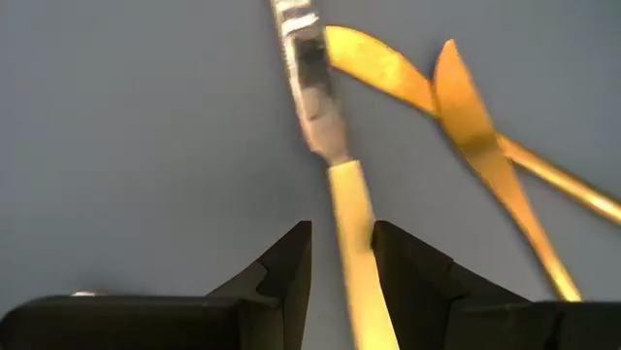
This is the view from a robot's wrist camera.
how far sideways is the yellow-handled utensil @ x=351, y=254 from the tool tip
4 millimetres right
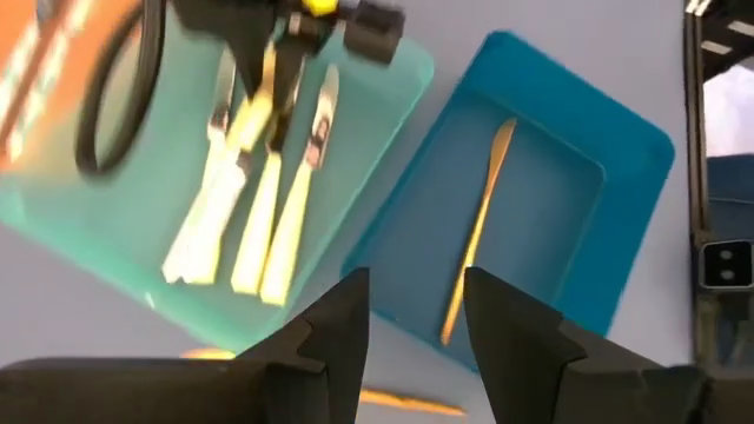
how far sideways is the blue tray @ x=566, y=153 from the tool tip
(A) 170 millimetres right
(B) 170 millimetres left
A
